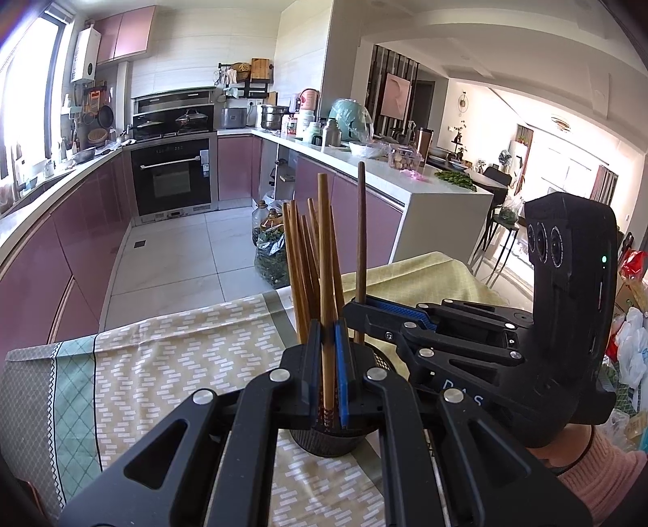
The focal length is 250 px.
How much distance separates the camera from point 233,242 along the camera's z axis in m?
1.802

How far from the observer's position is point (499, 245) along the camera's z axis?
111.57 inches

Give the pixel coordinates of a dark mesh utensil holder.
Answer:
(328, 436)

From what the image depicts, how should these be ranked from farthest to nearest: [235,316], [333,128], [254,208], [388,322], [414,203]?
[254,208], [333,128], [414,203], [235,316], [388,322]

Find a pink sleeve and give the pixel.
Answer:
(604, 478)

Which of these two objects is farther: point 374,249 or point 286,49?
point 286,49

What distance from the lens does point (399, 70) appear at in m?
2.869

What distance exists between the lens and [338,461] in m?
0.181

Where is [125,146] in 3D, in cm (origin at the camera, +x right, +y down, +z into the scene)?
(-165.3, -95.7, 139.3)

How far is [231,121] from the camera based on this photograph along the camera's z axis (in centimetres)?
193.9

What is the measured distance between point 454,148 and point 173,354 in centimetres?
515.5

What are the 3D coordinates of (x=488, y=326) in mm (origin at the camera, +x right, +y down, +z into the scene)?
(99, 39, 125)

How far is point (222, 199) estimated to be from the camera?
2.204 m

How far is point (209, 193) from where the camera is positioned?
2.098m

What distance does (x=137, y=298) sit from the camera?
1187 millimetres

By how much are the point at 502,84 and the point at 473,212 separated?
3922mm

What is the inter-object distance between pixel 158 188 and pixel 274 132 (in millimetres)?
1168

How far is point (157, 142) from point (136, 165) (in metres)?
0.265

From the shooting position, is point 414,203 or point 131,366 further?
point 414,203
